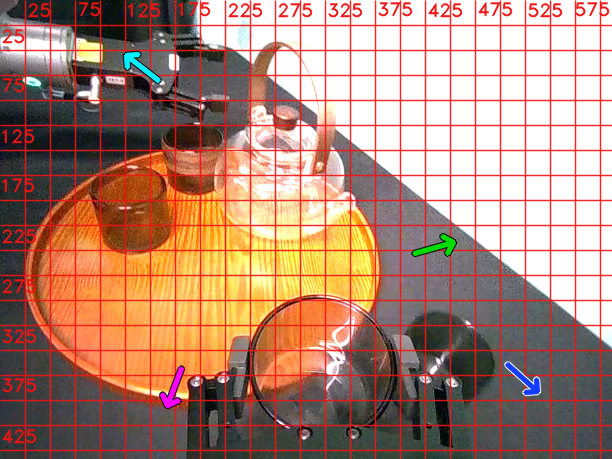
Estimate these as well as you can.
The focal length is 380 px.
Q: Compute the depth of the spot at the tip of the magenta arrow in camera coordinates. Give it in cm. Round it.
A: ~27 cm.
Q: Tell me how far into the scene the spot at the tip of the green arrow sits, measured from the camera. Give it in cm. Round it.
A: ~45 cm.
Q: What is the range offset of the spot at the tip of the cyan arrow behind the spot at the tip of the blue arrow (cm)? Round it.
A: ~6 cm.
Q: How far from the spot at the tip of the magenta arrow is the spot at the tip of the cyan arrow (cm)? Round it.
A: ~34 cm.
